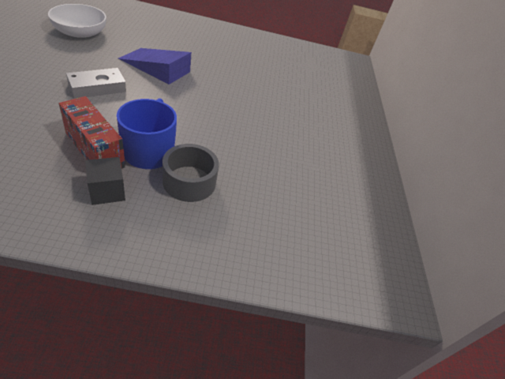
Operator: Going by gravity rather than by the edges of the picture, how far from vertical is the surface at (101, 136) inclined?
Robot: 90 deg.
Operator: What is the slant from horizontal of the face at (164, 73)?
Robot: 90 deg.
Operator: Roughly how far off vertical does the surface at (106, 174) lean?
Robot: 90 deg.
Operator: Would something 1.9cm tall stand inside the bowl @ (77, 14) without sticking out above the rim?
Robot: Yes.
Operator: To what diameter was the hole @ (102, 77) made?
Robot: 2.7cm.
